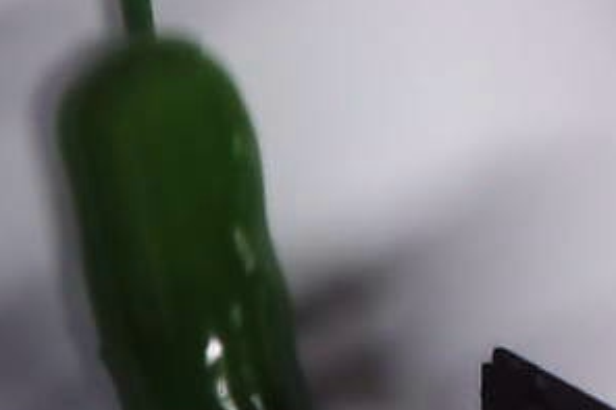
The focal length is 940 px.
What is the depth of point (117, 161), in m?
0.151
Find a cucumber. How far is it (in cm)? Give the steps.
Location: (198, 359)
Opposite edges: (111, 375), (293, 321)
Size in pixels = √((293 − 111)² + (375 − 321)²) = 190 px
Actual size ≈ 3.1 cm
Depth = focal length × actual size ÷ size in pixels = 940 × 3.1 ÷ 190 = 15.3 cm
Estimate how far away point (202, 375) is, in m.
0.146
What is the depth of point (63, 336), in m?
0.172
